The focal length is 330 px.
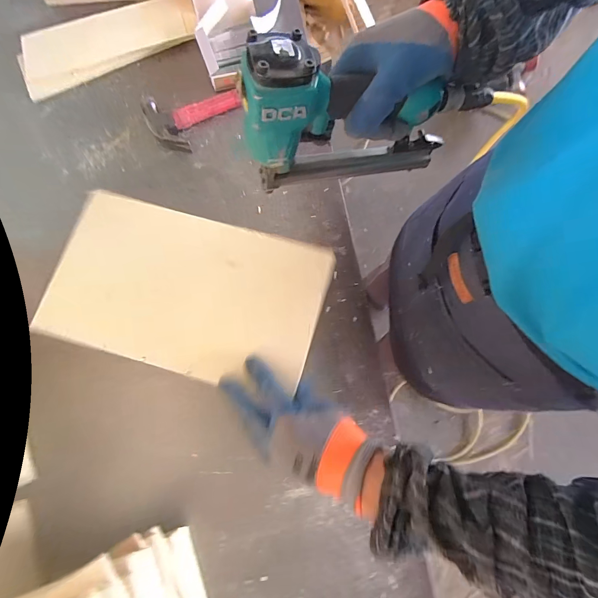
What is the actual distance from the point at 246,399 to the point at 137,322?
0.575ft

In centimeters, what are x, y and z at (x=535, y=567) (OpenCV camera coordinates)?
(17.8, 20.2, 25.1)

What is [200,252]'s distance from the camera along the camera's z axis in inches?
17.54

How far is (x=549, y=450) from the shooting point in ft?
3.887

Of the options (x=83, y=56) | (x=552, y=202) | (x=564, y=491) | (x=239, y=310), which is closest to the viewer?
(x=552, y=202)

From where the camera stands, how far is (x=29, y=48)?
68.9 cm

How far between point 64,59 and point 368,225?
1.053 meters

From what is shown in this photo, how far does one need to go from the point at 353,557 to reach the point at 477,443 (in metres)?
0.966

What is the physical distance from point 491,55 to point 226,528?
0.644m

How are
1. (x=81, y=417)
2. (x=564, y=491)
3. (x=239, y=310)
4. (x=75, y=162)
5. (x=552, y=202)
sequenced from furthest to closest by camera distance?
(x=75, y=162) > (x=81, y=417) > (x=239, y=310) > (x=564, y=491) > (x=552, y=202)

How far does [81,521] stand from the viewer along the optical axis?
485 millimetres

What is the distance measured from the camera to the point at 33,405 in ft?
1.744

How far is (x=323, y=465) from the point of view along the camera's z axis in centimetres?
33.8

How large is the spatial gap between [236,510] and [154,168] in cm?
59.1

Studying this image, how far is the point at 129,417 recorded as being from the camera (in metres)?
0.525

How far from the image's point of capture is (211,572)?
465 millimetres

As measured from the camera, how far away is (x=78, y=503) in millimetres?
496

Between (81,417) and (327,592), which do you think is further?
(81,417)

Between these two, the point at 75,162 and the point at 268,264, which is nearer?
the point at 268,264

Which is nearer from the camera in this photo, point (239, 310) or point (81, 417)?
point (239, 310)

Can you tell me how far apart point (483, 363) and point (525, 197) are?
25.2 centimetres

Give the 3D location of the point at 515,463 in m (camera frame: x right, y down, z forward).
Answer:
(0.773, 0.589, 1.193)

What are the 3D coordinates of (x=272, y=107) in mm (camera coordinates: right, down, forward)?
(-22, -155, 271)
